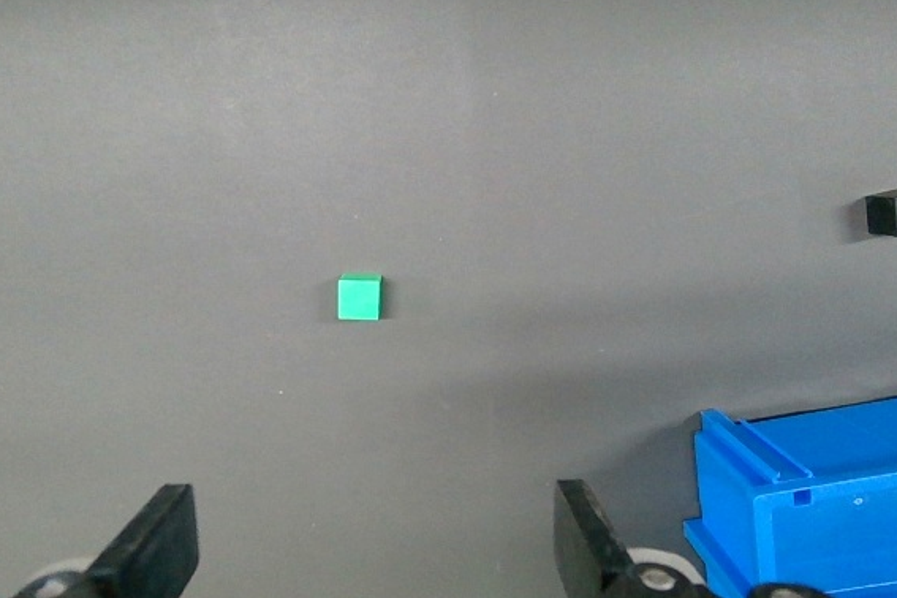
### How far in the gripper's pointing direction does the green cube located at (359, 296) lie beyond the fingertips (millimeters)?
392 mm.

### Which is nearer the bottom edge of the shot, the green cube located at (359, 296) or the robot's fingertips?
The robot's fingertips.

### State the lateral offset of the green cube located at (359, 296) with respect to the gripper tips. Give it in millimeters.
Left: 41 mm.

